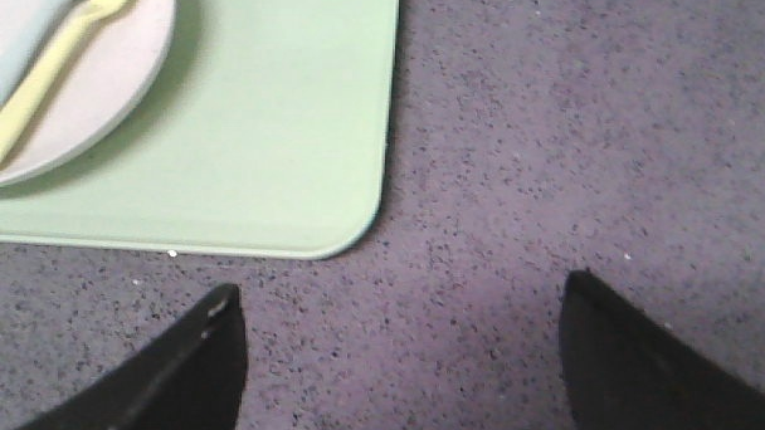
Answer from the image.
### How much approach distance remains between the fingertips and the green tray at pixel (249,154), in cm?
21.1

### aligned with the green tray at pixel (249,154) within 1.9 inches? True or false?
false

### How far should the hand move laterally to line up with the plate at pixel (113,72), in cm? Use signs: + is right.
-16.7

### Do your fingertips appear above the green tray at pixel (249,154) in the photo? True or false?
false

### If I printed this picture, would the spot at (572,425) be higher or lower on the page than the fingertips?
lower

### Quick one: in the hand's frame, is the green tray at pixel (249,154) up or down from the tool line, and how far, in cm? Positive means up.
-4.4

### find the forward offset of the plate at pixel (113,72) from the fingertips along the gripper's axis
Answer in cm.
25.0

